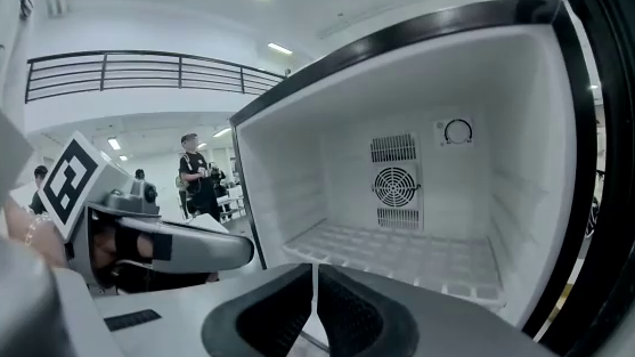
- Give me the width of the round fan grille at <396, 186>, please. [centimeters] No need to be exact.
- 8 centimeters wide.
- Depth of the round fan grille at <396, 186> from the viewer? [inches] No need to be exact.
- The depth is 12 inches.
